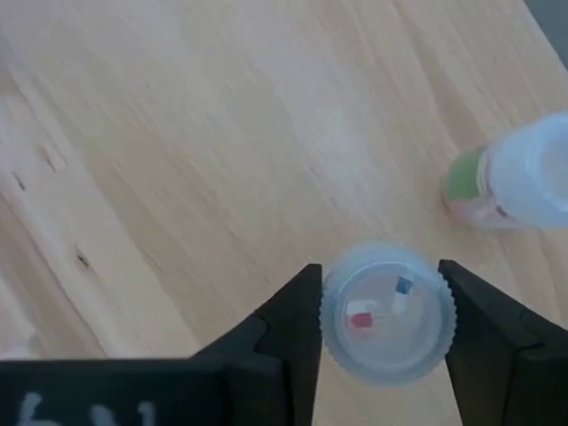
Measured from the fingertips in the gripper frame, the small translucent bottle at (542, 179) lies 0.045 meters to the right, 0.028 meters up and 0.004 meters forward.
